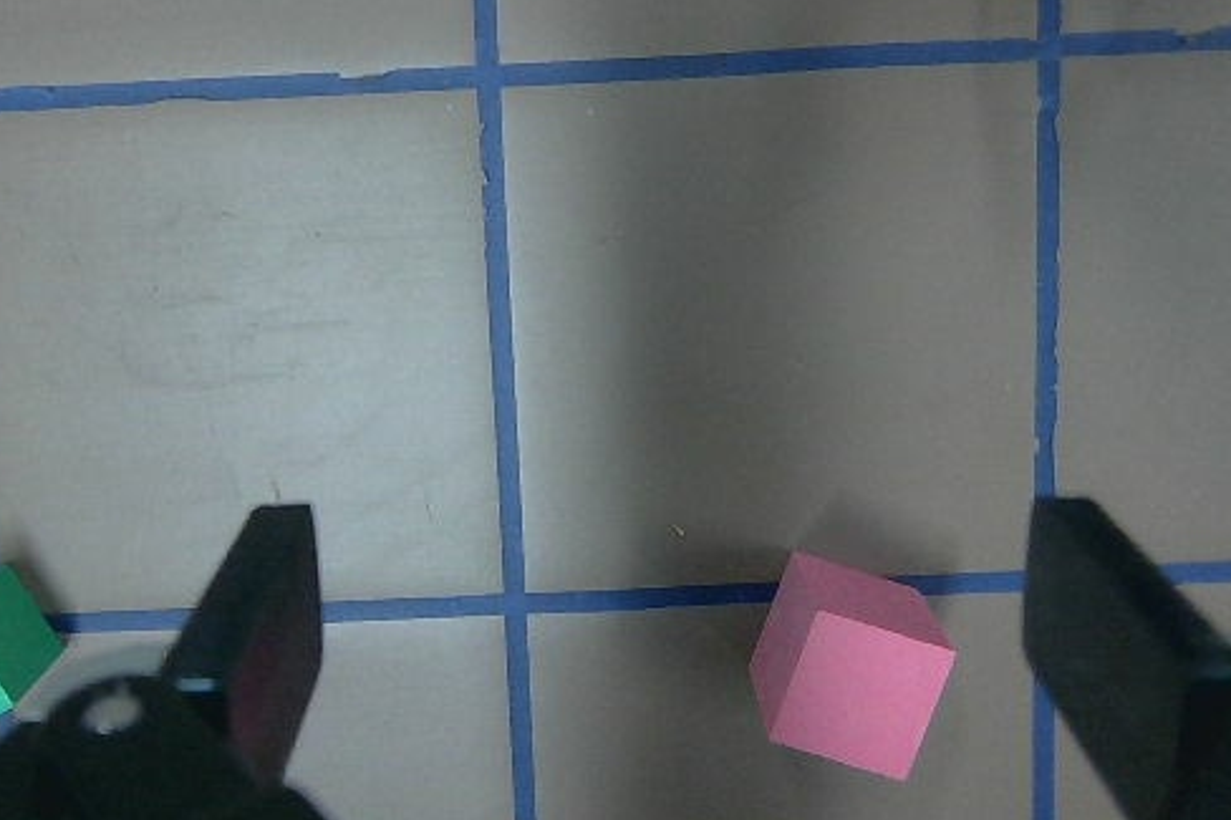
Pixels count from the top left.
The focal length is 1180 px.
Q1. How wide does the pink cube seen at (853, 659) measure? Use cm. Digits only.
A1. 7.7

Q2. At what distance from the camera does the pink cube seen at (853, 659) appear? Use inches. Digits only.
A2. 18.5

